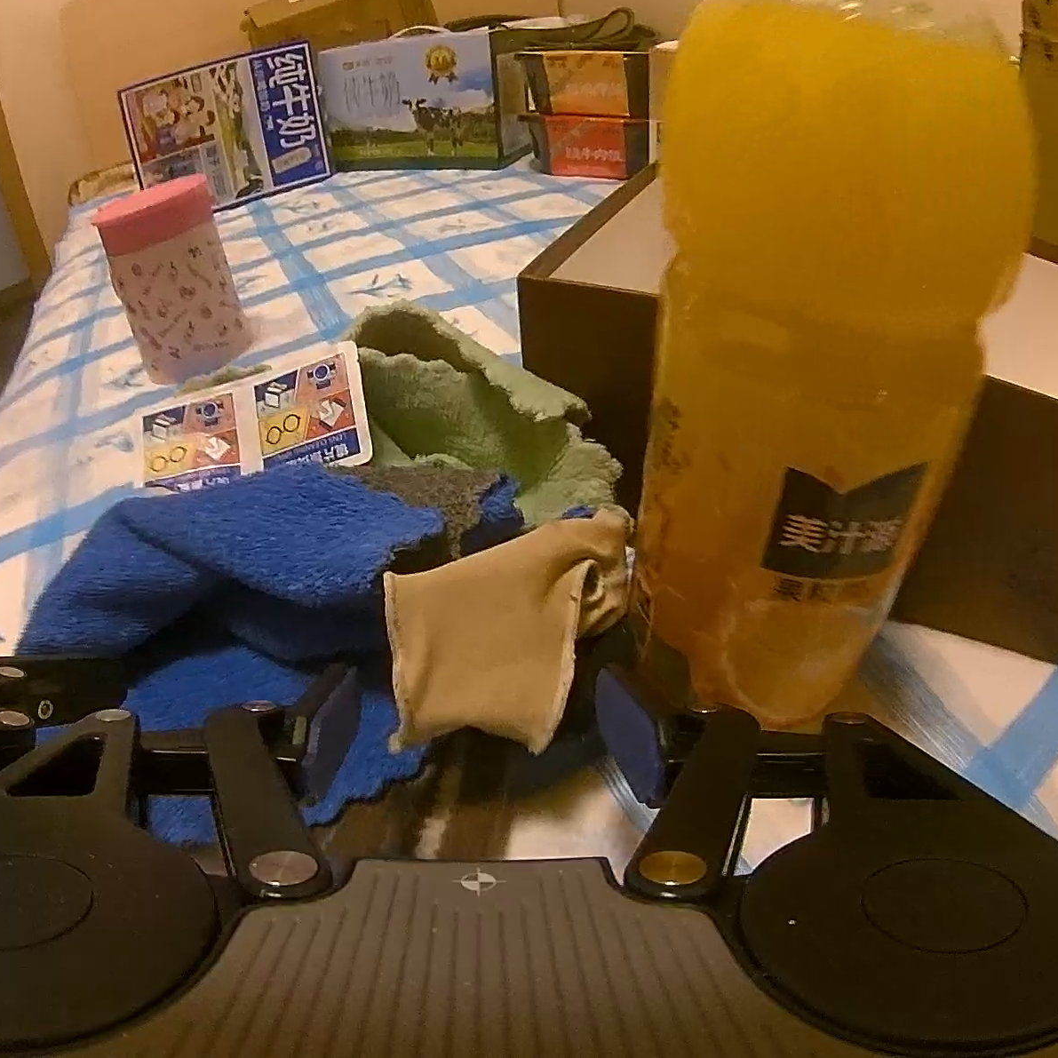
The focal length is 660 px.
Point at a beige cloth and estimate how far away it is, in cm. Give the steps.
Position in the image: (486, 631)
Endpoints: (506, 543), (515, 740)
Span in the image = sqrt((515 - 506)^2 + (740 - 543)^2) = 197 px
Real span: about 5.5 cm
Depth = focal length * real span / span in the image = 660 * 5.5 / 197 = 18.4 cm
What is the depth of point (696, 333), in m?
0.137
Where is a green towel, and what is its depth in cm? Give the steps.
Position in the image: (441, 398)
Endpoints: (362, 371), (620, 470)
Span in the image = sqrt((620 - 362)^2 + (470 - 371)^2) = 276 px
Real span: about 10.2 cm
Depth = focal length * real span / span in the image = 660 * 10.2 / 276 = 24.4 cm
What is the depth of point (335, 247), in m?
0.622
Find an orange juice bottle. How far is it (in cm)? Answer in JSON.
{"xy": [846, 157], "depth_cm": 9.1}
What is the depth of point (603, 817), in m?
0.201
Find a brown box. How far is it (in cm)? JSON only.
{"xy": [377, 1], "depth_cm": 117.1}
